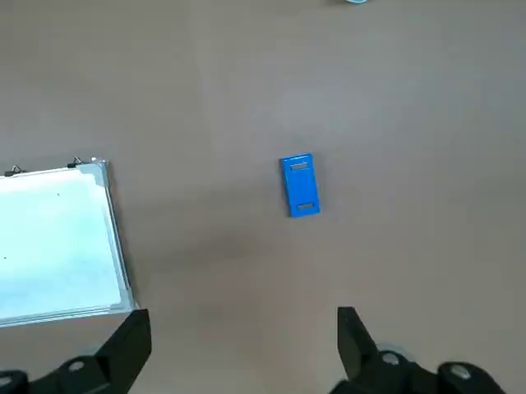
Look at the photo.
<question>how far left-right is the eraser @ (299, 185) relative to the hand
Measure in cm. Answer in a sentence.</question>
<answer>Relative to the jaws, the side-to-side position of the eraser @ (299, 185) is 7.0 centimetres to the right.</answer>
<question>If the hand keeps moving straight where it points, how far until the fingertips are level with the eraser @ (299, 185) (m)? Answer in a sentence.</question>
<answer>Depth-wise, along the approach, the eraser @ (299, 185) lies in front of the fingers by 0.415 metres.</answer>
